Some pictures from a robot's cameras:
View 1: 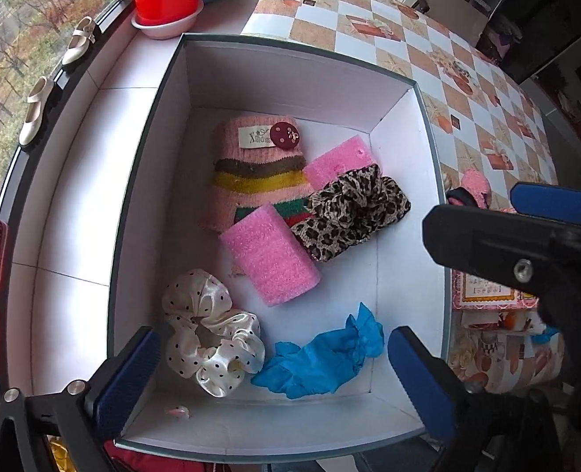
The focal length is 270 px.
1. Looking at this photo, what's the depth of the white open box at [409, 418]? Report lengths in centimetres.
15.5
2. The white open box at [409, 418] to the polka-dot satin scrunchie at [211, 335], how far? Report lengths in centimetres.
16.9
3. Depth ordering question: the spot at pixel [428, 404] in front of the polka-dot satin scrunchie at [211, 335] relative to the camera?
Yes.
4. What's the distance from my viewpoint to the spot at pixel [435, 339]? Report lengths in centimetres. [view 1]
16.0
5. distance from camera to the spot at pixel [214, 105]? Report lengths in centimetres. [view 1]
24.8
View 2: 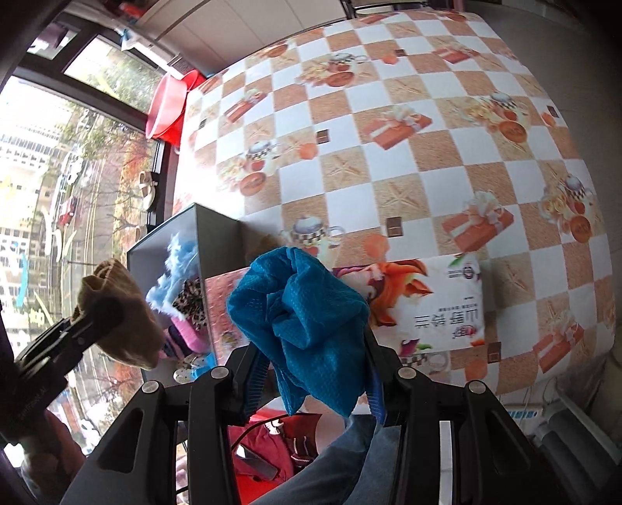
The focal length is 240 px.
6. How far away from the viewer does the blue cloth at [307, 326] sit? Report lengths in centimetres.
8.5
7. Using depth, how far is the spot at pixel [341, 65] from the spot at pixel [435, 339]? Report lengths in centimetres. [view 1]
22.4
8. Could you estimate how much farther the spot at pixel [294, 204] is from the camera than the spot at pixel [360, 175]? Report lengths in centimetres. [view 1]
5.4
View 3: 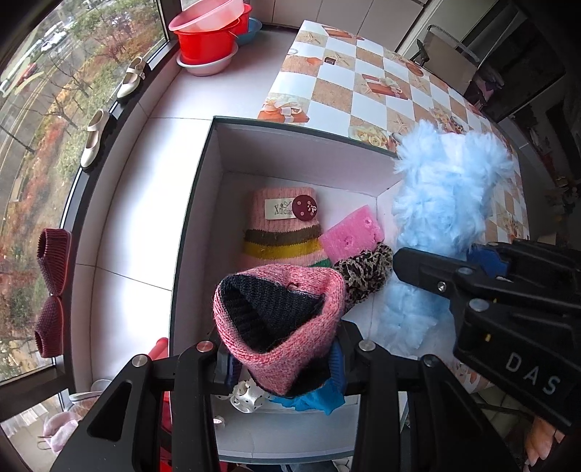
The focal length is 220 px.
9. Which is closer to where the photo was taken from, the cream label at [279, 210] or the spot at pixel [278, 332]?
spot at pixel [278, 332]
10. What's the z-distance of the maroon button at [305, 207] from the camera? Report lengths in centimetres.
23.2
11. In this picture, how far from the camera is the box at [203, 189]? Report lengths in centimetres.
17.5
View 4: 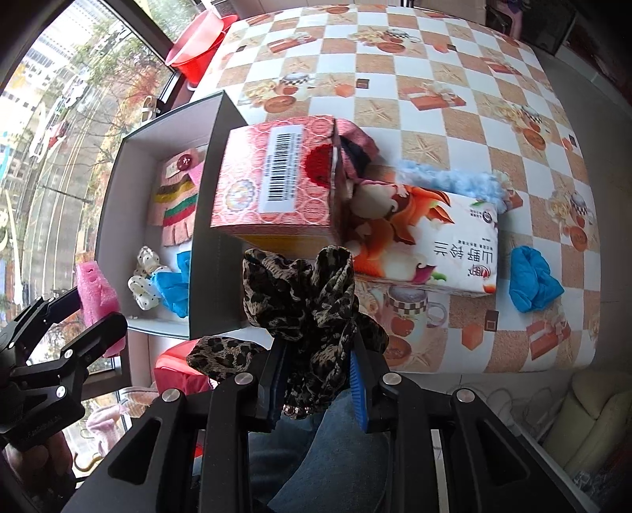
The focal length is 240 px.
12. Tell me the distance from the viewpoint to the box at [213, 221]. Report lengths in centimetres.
14.4
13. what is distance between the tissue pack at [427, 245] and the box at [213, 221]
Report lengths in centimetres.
17.2
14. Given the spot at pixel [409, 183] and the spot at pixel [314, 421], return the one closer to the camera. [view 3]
spot at pixel [409, 183]
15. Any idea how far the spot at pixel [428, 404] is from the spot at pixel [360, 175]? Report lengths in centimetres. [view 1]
14.9
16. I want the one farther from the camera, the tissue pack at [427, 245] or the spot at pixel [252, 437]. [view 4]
spot at pixel [252, 437]
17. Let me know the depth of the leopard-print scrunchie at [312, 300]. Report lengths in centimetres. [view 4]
10.3
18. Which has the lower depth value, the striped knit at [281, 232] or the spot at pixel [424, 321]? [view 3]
spot at pixel [424, 321]
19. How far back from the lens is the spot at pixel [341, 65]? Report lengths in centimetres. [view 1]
19.4
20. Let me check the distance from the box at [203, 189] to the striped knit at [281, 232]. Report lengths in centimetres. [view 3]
9.4
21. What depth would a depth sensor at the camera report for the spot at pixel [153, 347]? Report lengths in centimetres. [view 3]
63.3
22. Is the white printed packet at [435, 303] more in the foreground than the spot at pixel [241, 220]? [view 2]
Yes.
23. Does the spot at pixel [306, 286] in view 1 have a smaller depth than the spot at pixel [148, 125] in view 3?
Yes.
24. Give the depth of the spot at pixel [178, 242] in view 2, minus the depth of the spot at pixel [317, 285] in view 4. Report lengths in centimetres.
21.3
